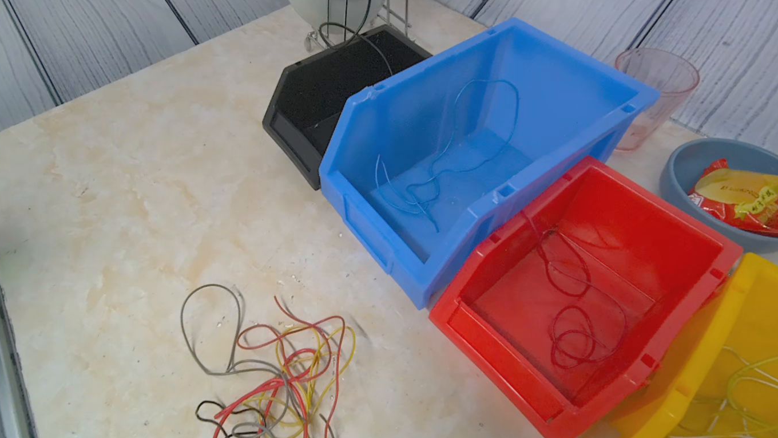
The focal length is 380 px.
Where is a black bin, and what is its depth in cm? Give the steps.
Position in the image: (318, 83)
Edge pixels: (283, 150), (387, 26)
Apparent size = √((387 − 283)² + (150 − 26)²) = 162 px
True size ≈ 18.3 cm
Depth = focal length × true size / apparent size = 380 × 18.3 / 162 = 42.9 cm
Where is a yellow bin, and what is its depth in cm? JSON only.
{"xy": [772, 315], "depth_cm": 26.1}
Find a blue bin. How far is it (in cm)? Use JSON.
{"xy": [444, 129], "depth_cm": 41.1}
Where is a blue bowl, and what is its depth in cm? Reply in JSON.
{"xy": [700, 153], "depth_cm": 37.0}
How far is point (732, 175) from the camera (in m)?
0.348
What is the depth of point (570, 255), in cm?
35.3
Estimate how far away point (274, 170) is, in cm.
44.3
